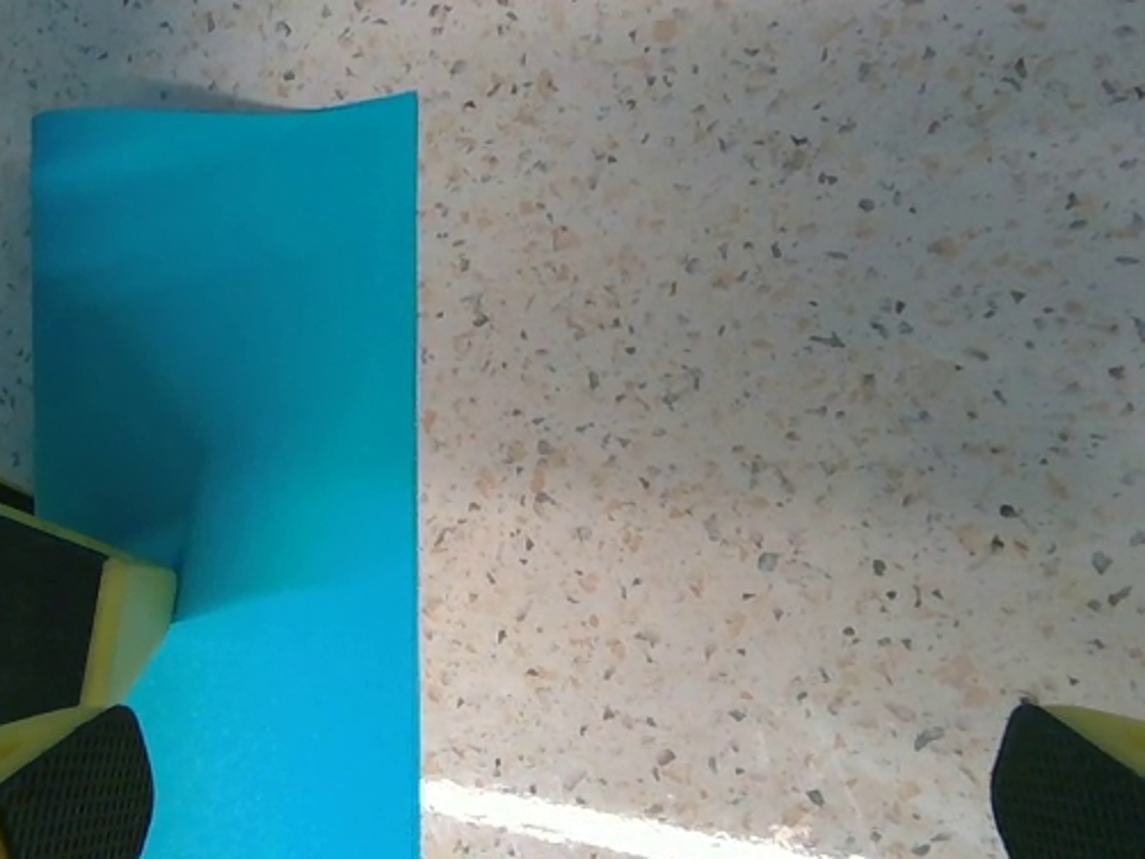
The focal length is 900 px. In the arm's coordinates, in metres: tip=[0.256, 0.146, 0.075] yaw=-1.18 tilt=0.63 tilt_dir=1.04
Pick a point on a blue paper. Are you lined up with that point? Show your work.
Blue paper: pixel (225, 257)
Going straight down, the gripper lands at: (725, 629)
Error right in the picture: about -0.112 m
Error up in the picture: about 0.075 m
Picture right, in the arm's axes = (cos(yaw), sin(yaw)) = (cos(-1.18), sin(-1.18)) = (0.381, -0.925)
Picture up, in the arm's axes = (-sin(yaw), cos(yaw)) = (0.925, 0.381)
Move = error right * picture right + error up * picture up = -0.112 * (0.381, -0.925) + 0.075 * (0.925, 0.381) = (0.027, 0.132) m
Target = tip + move = (0.256, 0.146) + (0.027, 0.132) = (0.283, 0.278) m
Distance to move = sqrt(0.027^2 + 0.132^2) = 0.135 m
Lined up (within 0.02 m)? 0.135 >= 0.02, so no
